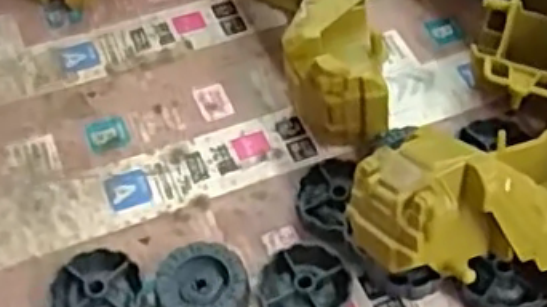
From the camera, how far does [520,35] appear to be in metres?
0.437

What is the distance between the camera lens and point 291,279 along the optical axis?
381mm

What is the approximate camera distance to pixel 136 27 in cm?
49.7

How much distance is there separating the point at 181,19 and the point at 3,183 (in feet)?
0.444

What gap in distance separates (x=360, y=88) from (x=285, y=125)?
0.192 ft

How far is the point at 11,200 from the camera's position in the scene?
0.422 meters

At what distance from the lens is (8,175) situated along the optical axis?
1.423ft

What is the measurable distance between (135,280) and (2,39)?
0.579 ft

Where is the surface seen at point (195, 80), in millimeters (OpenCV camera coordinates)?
(-40, -38, 470)

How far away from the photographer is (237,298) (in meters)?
0.376

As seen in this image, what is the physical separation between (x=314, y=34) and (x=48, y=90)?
0.145m

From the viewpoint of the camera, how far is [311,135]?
442mm

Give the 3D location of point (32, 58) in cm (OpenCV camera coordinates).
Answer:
(-12.8, -5.1, 48.1)

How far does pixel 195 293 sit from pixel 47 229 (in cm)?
8.2

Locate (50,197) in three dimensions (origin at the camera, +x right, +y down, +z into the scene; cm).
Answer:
(-10.4, 2.0, 42.6)

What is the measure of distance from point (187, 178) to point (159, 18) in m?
0.113

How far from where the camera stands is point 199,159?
43.6cm

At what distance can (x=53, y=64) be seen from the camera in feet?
1.568
